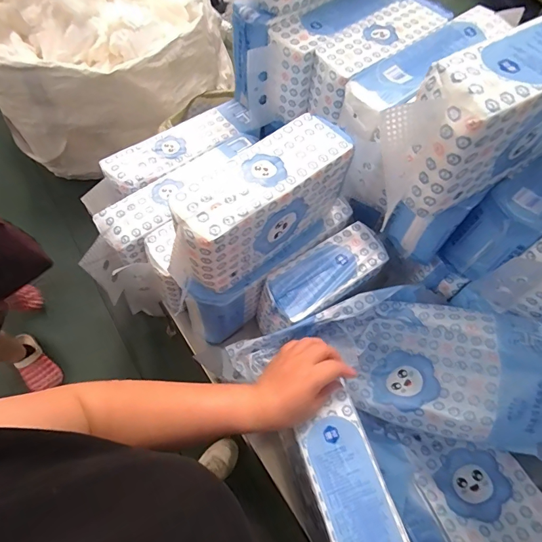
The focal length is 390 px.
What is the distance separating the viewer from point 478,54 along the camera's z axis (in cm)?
38.4

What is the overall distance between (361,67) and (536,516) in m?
0.70

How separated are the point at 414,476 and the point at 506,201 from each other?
423mm

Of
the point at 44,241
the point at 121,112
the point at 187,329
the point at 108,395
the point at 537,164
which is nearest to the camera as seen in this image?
the point at 108,395

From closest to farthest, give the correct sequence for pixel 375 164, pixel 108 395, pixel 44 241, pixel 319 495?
1. pixel 108 395
2. pixel 319 495
3. pixel 375 164
4. pixel 44 241

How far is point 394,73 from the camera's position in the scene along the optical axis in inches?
23.66

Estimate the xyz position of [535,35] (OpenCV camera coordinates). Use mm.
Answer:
(275, -245, 401)

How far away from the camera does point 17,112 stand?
1.25 m

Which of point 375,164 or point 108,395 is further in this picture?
point 375,164

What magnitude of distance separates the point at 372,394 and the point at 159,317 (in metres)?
0.94

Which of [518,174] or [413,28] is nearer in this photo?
[518,174]

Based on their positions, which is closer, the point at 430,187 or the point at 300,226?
the point at 430,187

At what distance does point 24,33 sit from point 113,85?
412 mm

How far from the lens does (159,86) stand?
4.474ft

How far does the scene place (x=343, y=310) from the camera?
57.9 centimetres

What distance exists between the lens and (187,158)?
68.2 centimetres

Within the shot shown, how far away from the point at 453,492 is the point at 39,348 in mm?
1301

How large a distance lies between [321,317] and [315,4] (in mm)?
530

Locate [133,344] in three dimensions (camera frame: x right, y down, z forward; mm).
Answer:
(-475, 255, 1336)

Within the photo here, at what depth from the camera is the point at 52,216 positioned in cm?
168.0

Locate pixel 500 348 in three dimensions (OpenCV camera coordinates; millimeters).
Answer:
(299, 101, 504)

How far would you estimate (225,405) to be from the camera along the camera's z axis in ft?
1.47

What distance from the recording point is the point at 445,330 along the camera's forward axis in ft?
1.83
